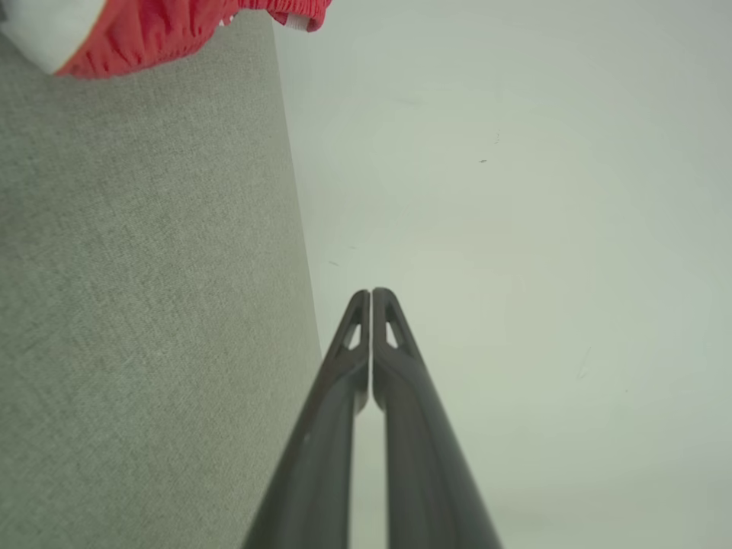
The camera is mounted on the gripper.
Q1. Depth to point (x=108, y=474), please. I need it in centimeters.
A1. around 15 cm

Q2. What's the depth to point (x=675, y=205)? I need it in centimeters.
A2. around 49 cm

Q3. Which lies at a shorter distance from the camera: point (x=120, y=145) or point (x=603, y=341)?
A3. point (x=120, y=145)

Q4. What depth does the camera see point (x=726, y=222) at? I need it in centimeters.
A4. around 49 cm

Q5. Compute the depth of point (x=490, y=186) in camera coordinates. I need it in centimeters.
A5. around 51 cm

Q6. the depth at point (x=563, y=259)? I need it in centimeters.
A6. around 54 cm

